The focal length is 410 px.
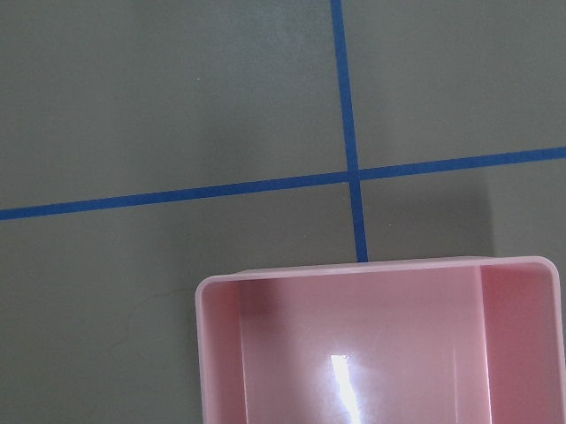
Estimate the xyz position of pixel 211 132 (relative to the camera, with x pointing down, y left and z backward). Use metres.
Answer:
(-0.076, 0.070, -0.396)

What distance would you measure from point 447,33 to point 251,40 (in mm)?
185

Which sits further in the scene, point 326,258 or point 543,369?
point 326,258

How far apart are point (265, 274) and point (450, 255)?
0.623 ft

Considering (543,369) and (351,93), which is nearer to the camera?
(543,369)

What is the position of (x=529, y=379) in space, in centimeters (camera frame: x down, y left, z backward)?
(12.9, -18.7, -31.0)

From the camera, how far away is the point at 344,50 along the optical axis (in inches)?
15.27

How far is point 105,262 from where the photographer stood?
15.80 inches

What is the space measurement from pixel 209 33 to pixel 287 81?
9.1cm

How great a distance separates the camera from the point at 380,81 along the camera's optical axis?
0.39 meters

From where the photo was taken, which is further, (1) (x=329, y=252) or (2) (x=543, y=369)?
(1) (x=329, y=252)

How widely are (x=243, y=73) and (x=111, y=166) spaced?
15.8 centimetres

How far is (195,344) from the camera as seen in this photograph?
39.4 cm

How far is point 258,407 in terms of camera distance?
387 mm

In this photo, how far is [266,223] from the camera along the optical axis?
0.39 meters

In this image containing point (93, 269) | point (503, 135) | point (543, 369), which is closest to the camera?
point (543, 369)

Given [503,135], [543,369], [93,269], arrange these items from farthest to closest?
1. [93,269]
2. [503,135]
3. [543,369]

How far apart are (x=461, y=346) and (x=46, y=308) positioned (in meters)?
0.40

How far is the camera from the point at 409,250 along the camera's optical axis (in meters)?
0.38

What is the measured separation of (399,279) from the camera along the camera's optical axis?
1.242ft

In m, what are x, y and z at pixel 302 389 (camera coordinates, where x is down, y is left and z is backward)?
(0.168, -0.017, -0.384)

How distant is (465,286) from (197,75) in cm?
32.2

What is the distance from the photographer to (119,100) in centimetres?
40.2
